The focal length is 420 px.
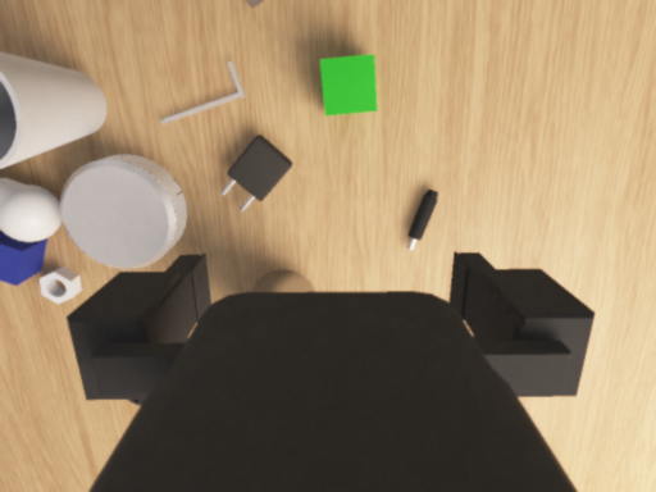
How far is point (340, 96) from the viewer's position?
28.3cm

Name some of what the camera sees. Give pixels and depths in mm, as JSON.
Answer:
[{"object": "block", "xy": [349, 85], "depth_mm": 280}, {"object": "bulb", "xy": [27, 210], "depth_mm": 306}, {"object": "nut", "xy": [54, 290], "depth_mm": 363}, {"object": "hex key", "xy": [212, 103], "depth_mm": 313}, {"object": "cup", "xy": [44, 108], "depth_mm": 236}, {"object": "charger", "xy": [258, 169], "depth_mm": 319}]

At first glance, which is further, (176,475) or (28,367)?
(28,367)

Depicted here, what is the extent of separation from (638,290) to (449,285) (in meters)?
0.167

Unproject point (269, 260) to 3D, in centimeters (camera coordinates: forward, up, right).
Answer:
(36.1, -1.3, -5.0)

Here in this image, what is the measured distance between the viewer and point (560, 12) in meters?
0.297

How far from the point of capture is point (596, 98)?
1.039 ft

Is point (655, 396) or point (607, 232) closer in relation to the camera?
point (607, 232)

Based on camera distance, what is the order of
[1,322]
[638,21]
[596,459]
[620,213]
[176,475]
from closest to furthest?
[176,475], [638,21], [620,213], [1,322], [596,459]

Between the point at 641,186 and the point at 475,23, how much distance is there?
0.614 feet

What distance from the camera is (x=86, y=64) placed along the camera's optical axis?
1.011 feet

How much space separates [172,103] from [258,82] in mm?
67

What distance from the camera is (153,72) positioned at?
1.017 feet

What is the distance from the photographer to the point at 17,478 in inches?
17.55

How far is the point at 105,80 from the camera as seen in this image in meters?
0.312

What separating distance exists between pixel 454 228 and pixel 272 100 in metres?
0.178

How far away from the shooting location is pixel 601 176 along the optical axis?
0.337 meters

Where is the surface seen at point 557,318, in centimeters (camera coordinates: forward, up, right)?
(10.5, -1.8, 5.7)
